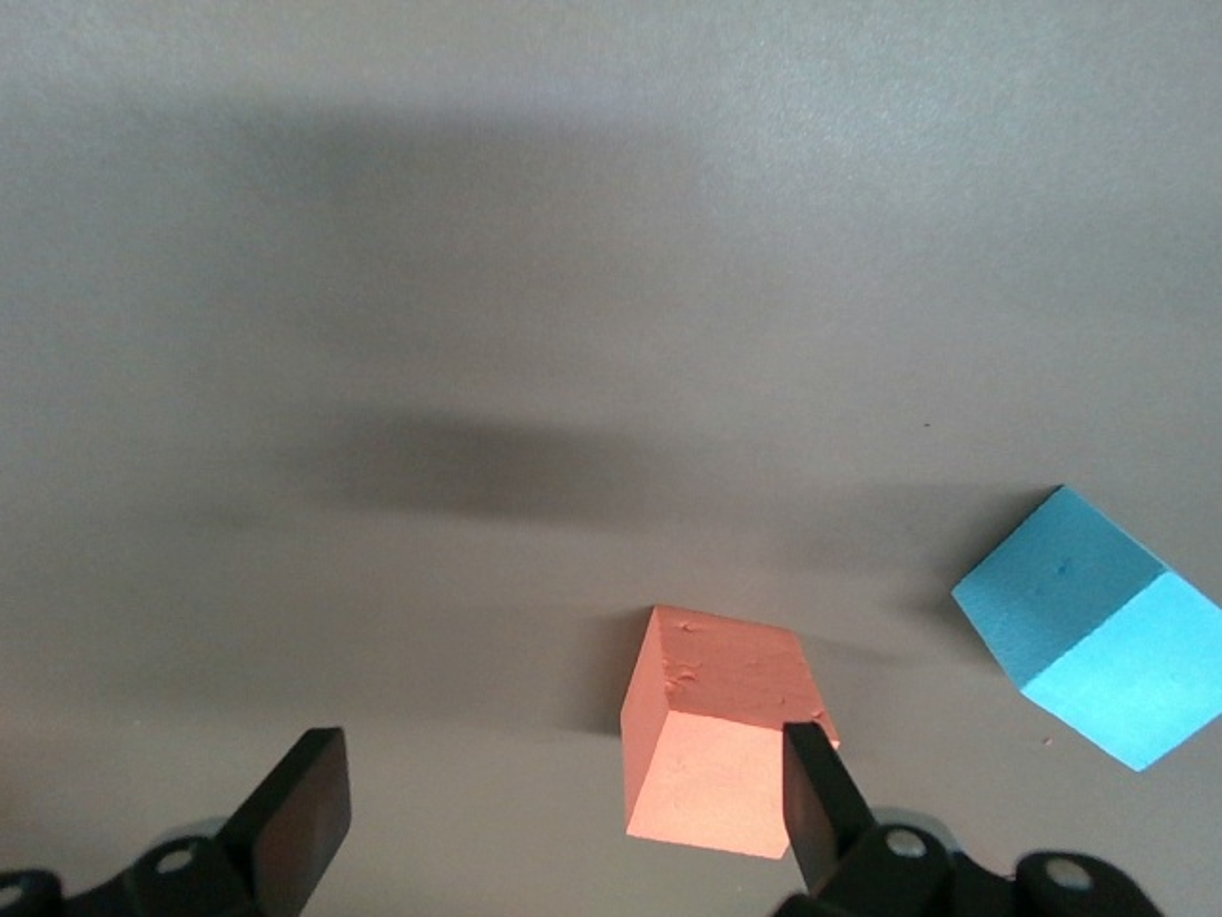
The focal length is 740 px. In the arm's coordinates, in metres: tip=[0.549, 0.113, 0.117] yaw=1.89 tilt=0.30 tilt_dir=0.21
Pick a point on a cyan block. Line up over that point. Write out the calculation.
Cyan block: pixel (1091, 621)
Spot straight below the gripper: (593, 490)
Gap right in the image ≈ 0.161 m
Gap up in the image ≈ -0.020 m
Image right, in the arm's axes = (cos(yaw), sin(yaw)) = (cos(1.89), sin(1.89)) = (-0.314, 0.949)
Image up, in the arm's axes = (-sin(yaw), cos(yaw)) = (-0.949, -0.314)
Move = gap right × image right + gap up × image up = 0.161 × (-0.314, 0.949) + (-0.020) × (-0.949, -0.314) = (-0.032, 0.159) m
New position = tip + move = (0.549, 0.113) + (-0.032, 0.159) = (0.517, 0.272) m
Distance to move = √((-0.032)² + 0.159²) = 0.162 m
Lined up to begin with (within 0.02 m)? 0.162 ≥ 0.02, so no
